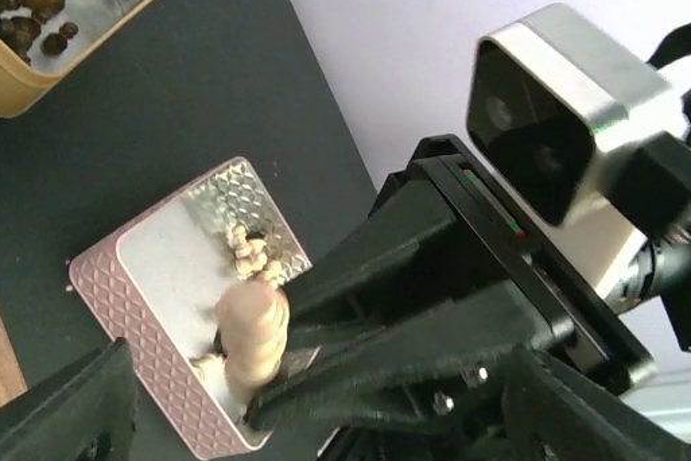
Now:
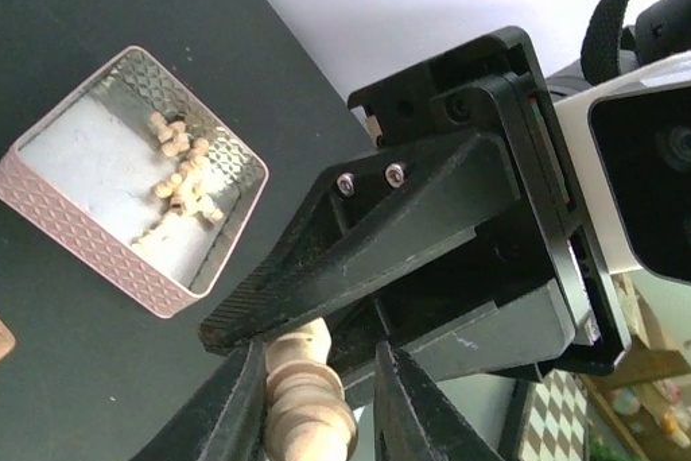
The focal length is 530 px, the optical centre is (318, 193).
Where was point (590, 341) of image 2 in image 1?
moved
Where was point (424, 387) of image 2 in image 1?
on the gripper
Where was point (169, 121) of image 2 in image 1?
[249, 237]
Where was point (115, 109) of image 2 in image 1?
[201, 215]
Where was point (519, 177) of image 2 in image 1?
moved
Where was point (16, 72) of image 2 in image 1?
[123, 157]
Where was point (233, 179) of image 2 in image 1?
hidden
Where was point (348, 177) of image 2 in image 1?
moved
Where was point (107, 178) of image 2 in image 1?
[179, 286]
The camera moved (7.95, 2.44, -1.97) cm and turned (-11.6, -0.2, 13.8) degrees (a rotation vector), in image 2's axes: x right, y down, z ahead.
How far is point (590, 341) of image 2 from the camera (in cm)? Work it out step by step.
Match in image 1: it moved, so can't triangulate
Depth by eye ≈ 15.0 cm
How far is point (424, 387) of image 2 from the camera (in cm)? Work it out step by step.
Match in image 1: it moves with the camera, so can't triangulate
Depth by eye ≈ 7.3 cm
